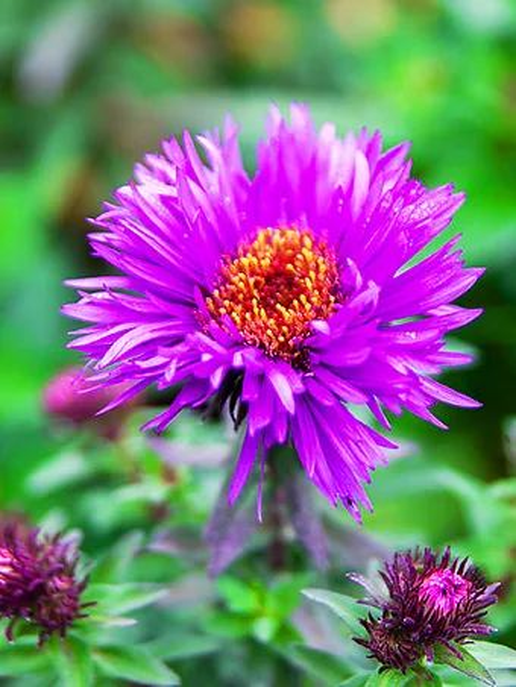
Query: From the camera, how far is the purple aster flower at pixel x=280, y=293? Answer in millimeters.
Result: roughly 156 millimeters
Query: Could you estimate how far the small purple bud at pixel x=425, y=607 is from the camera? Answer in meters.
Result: roughly 0.13 meters
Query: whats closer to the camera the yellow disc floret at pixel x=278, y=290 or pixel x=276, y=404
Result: pixel x=276, y=404
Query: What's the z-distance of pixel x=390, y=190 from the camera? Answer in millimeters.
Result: roughly 144 millimeters
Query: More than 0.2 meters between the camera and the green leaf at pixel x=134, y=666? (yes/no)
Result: no
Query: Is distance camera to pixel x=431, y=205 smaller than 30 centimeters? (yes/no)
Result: yes
